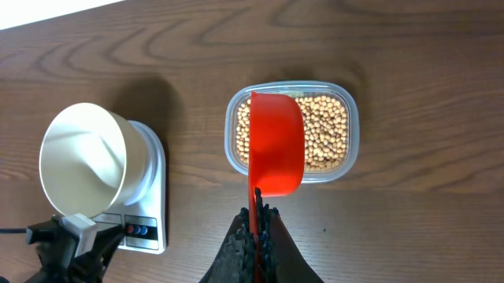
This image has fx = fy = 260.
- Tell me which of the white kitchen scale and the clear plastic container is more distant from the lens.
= white kitchen scale
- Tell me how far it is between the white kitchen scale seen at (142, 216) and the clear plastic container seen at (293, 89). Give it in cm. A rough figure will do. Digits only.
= 32
